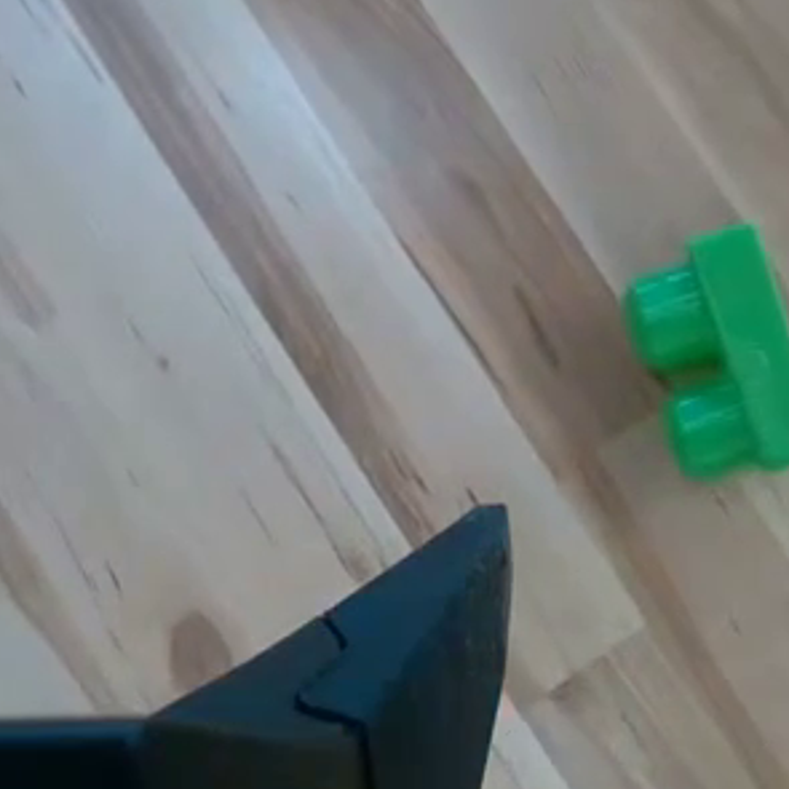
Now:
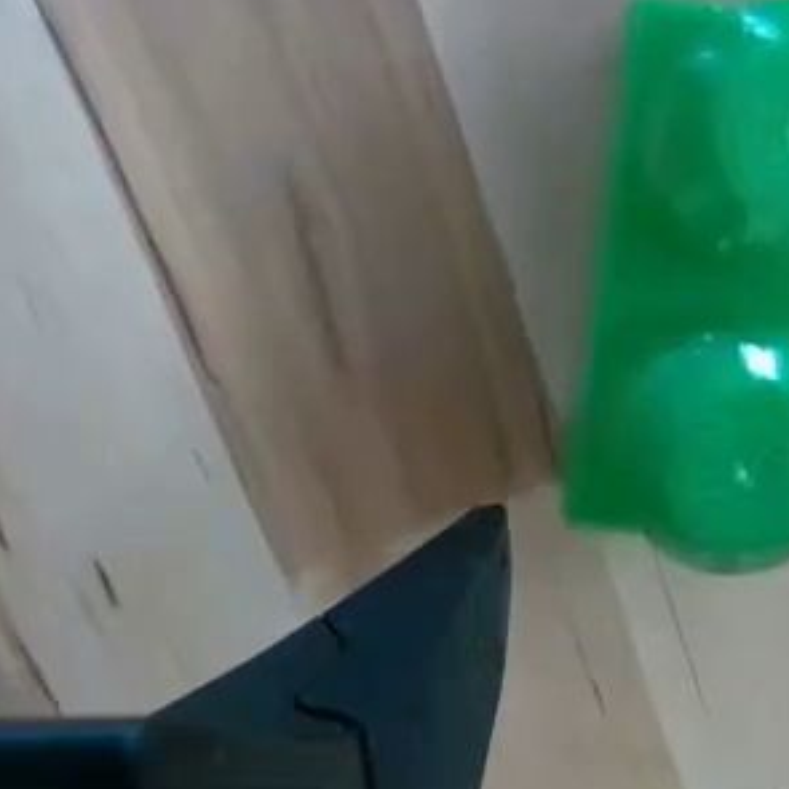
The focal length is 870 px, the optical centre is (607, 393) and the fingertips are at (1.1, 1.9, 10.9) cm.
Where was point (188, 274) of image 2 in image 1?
[477, 334]
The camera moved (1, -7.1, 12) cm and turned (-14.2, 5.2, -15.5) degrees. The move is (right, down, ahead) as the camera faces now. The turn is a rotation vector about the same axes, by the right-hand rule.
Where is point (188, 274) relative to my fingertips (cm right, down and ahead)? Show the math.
Same point in image 1: (477, 334)
Lens distortion: small
With the camera's turn undone = (477, 334) rotated by (14.2, -5.2, 15.5) degrees = (439, 61)
Parallax in x = 439 - 188 = 251 px
Pixels from centre = 439 - 607 = -168 px
Depth = (focal length · move right - pixels from centre · move ahead) / parallax = (870 · 1 - (-168) · 12) / 251 = (870 - (-2016)) / 251 = 2886 / 251 = 11.5 cm
Right of the camera = (x - centre x) · depth / focal length = (188 - 607) · 11.5 / 870 = -5.5 cm
Down from the camera = (y - centre y) · depth / focal length = (274 - 393) · 11.5 / 870 = -1.6 cm
Offset = (right, down, depth) - fingertips = (-5.5, -1.6, 11.5) - (1.1, 1.9, 10.9) = (-6.6, -3.5, 0.6) cm
Between the fingers? no
